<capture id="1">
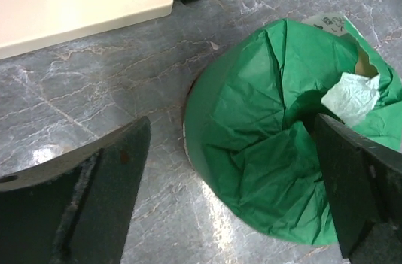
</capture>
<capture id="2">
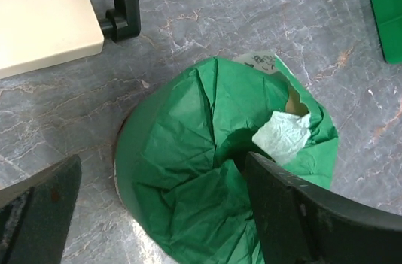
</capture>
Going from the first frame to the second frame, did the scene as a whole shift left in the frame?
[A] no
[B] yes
[B] yes
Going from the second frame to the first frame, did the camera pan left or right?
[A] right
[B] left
[B] left
